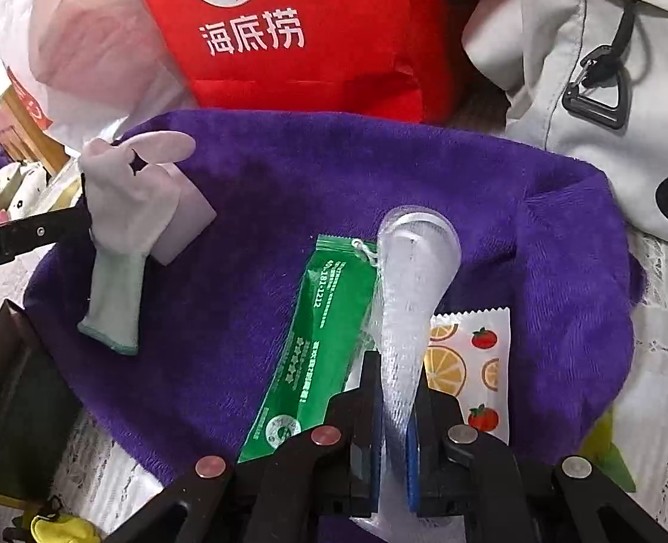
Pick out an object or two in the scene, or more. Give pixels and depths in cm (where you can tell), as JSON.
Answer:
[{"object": "green sachet", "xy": [317, 340], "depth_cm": 16.4}, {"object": "purple towel", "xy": [293, 196], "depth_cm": 22.4}, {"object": "fruit-print sachet", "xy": [473, 358], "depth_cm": 13.5}, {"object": "dark box", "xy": [18, 412]}, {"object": "white mesh pouch", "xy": [413, 274]}]

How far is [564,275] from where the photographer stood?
124 millimetres

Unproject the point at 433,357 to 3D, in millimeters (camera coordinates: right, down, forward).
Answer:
(40, 35, 144)

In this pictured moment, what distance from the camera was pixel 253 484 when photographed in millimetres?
70

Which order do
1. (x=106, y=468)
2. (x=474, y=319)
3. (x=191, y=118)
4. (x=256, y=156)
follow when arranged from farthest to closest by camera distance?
(x=191, y=118), (x=256, y=156), (x=106, y=468), (x=474, y=319)

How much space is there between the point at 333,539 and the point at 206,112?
0.285 m

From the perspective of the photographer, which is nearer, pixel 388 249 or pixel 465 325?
pixel 388 249

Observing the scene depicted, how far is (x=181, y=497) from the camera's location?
0.060 m

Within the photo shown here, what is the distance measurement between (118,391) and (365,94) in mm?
223

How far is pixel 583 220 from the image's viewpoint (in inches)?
5.08

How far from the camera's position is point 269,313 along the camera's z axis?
0.185 meters

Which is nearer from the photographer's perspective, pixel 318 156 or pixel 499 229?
pixel 499 229

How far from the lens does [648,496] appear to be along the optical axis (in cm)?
9.1

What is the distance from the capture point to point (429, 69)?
0.183 meters

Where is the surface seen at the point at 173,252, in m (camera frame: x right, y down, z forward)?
(-0.103, -0.012, 0.219)

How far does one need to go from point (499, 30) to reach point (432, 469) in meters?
0.202

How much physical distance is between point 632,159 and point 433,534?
177 mm

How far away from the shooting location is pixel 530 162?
0.153 m
